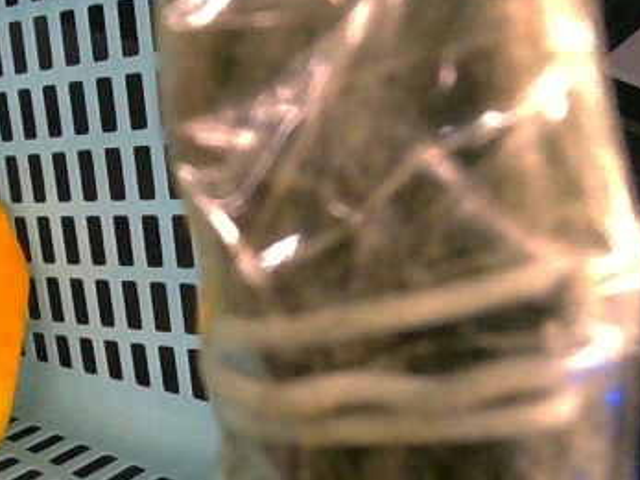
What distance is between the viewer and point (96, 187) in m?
0.289

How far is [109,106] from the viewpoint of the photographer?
27.9cm

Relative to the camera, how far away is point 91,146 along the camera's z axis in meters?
0.286

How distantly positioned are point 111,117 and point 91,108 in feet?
0.033

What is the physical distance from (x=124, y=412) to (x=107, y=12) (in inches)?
6.34

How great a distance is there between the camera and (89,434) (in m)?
0.307

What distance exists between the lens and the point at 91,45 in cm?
27.6

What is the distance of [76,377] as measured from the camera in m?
0.314

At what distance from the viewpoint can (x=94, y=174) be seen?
11.34 inches

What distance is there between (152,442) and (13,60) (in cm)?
16.8

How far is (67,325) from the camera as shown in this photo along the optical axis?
312mm

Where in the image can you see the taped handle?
(406, 294)

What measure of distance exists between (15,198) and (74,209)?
0.114ft

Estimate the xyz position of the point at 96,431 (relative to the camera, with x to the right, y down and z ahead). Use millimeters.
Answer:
(-96, 83, 306)

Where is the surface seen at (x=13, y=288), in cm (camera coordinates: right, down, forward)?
(-12.8, 2.0, 29.4)
